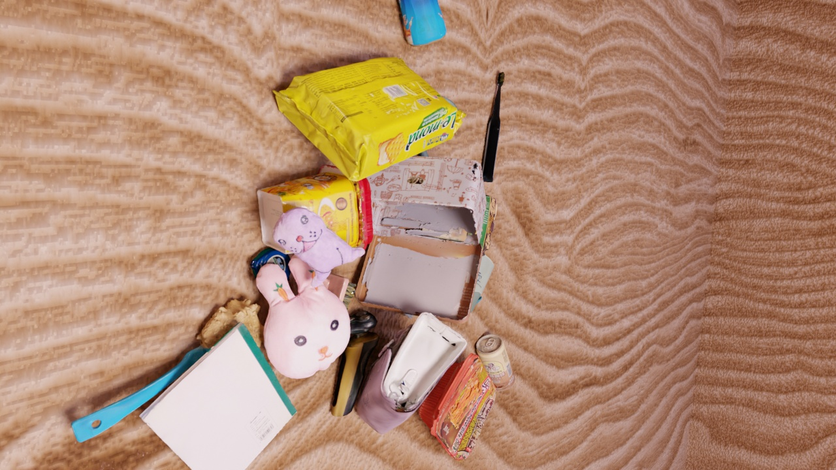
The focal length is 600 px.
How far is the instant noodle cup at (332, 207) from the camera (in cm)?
79.6
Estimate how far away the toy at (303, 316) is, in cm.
78.5
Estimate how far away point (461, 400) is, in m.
1.079
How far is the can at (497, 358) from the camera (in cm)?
124.2
